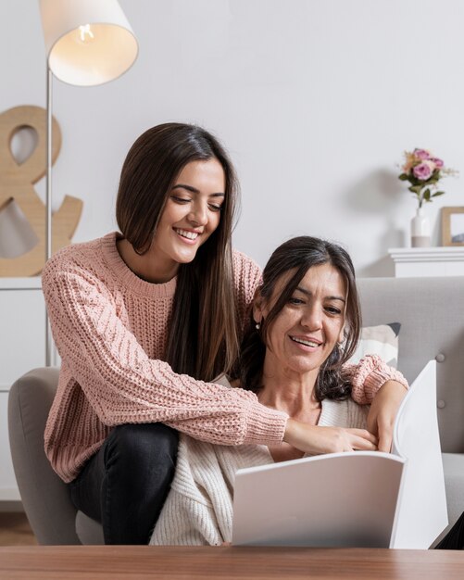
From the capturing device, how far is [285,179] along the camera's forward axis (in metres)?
3.59

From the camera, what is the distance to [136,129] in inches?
145

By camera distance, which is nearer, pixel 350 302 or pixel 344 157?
pixel 350 302

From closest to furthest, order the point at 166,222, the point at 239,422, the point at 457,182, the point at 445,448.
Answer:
the point at 239,422
the point at 166,222
the point at 445,448
the point at 457,182

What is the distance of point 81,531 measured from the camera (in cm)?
172

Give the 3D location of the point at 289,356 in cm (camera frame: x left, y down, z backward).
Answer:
(-11, 13, -153)

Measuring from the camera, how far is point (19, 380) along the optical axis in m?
1.79

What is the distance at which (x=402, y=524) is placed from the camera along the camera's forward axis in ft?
3.89

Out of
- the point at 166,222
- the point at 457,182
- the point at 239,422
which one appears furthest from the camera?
the point at 457,182

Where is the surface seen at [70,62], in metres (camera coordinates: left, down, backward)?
(0.44, -0.62, -2.20)

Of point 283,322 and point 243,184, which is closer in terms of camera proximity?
point 283,322

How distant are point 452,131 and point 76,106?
5.56 ft

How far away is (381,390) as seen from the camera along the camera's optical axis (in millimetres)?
1538

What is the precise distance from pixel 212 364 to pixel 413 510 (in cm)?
59

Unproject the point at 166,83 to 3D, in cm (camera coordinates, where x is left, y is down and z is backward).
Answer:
(30, -94, -366)

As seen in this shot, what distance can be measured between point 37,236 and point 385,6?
1865mm

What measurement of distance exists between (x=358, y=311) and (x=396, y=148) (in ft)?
6.92

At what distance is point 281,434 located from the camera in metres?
1.41

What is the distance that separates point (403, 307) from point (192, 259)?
782mm

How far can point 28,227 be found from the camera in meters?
3.70

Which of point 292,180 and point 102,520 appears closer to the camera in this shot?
point 102,520

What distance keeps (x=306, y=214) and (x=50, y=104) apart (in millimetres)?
1269

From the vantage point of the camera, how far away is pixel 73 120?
3.69 metres
